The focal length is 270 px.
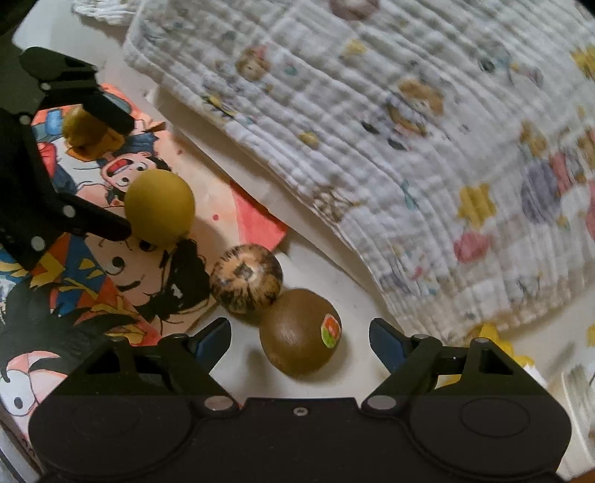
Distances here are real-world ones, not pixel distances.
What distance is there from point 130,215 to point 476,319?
0.279 metres

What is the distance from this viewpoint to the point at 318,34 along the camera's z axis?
15.0 centimetres

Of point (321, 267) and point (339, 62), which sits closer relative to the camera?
point (339, 62)

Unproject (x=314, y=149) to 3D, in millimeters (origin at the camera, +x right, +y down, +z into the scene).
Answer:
(10, -78, 193)

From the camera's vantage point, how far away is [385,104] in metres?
0.159

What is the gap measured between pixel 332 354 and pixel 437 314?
0.308ft

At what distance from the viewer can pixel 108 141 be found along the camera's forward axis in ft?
0.758

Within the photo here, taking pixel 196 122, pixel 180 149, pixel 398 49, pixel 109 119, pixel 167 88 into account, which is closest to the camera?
pixel 398 49

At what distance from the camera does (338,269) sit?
0.848 feet

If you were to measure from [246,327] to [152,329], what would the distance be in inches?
2.78

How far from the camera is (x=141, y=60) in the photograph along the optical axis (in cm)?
17.1

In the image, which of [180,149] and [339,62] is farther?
[180,149]

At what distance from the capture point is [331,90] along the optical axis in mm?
168

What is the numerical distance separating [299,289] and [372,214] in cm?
7.5

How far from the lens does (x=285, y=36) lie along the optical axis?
0.157 m

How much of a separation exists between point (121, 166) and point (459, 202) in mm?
297

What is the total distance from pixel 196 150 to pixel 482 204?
10.69 inches

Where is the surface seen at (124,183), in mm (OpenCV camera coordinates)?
(-166, -69, 218)

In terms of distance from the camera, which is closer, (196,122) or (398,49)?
(398,49)

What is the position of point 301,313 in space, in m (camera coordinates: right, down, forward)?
(0.000, 0.037, 0.179)

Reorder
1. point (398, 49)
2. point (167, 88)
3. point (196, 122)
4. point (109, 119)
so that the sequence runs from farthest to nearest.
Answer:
point (196, 122) > point (167, 88) > point (109, 119) > point (398, 49)

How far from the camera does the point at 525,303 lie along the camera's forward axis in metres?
0.159

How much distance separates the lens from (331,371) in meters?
0.213
